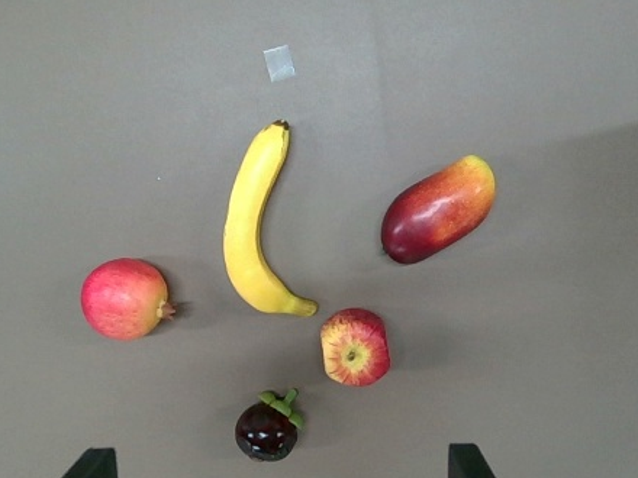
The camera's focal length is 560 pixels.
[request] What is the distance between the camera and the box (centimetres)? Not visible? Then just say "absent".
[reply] absent
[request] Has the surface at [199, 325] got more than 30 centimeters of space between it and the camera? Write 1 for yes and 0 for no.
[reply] 1
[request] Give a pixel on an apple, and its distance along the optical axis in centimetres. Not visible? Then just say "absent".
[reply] [355, 346], 51 centimeters
